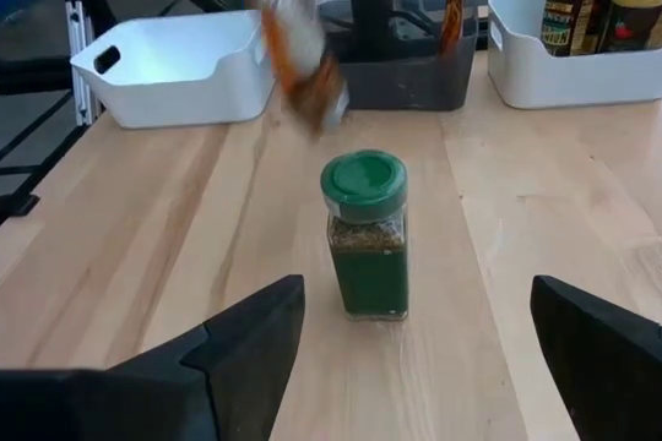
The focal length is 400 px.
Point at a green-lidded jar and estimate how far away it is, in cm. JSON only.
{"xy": [363, 177], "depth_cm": 20.3}
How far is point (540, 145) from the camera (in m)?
0.389
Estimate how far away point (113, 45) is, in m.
0.480
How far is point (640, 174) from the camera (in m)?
0.347
